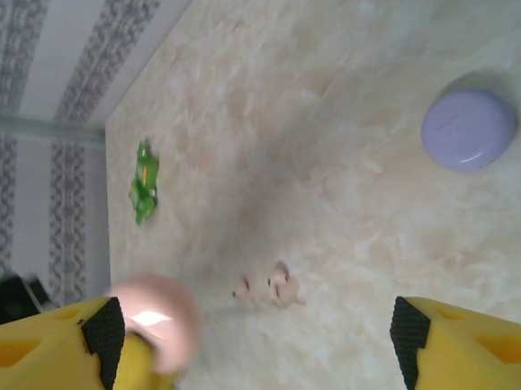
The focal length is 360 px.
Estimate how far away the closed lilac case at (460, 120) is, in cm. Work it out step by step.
Actual span ~ 4.8 cm
Edges: (439, 99), (498, 158)
Apparent span = sqrt((498 - 439)**2 + (158 - 99)**2) = 83 px
Depth = focal length * actual span / apparent span = 360 * 4.8 / 83 = 20.8 cm
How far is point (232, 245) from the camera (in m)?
0.404
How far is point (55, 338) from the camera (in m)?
0.069
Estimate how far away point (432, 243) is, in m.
0.231
